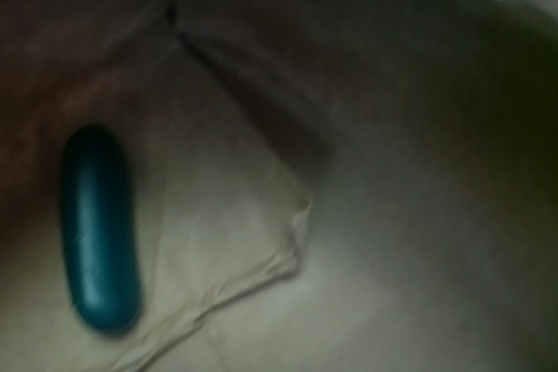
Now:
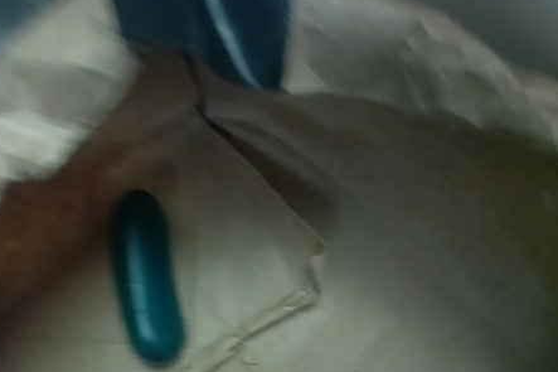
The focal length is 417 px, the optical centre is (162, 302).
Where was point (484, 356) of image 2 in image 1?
[498, 349]
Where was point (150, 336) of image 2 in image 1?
[96, 300]
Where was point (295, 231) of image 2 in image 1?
[281, 184]
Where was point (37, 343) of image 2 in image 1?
out of view
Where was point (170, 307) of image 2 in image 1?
[123, 268]
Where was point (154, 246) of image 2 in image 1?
[108, 195]
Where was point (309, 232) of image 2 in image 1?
[298, 186]
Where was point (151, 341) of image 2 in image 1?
[97, 306]
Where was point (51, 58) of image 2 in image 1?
out of view
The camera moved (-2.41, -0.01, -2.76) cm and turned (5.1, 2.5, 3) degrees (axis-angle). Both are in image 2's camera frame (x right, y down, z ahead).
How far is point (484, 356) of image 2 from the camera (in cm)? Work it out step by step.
Match in image 1: (498, 349)
Lens distortion: too large to triangulate
Depth ~ 16.4 cm
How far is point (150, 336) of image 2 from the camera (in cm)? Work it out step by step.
Match in image 1: (96, 300)
Lens distortion: small
With the camera's turn undone = (96, 300) rotated by (-5.1, -2.5, -3) degrees = (78, 341)
Shift in x = 78 - 150 = -72 px
Pixels from centre = 78 - 162 = -84 px
Depth = (focal length * move right - pixels from centre * move ahead) / shift = (417 * (-2.41) - (-84) * (-2.76)) / (-72) = (-1004.97 - 231.84) / (-72) = -1236.81 / (-72) = 17.2 cm
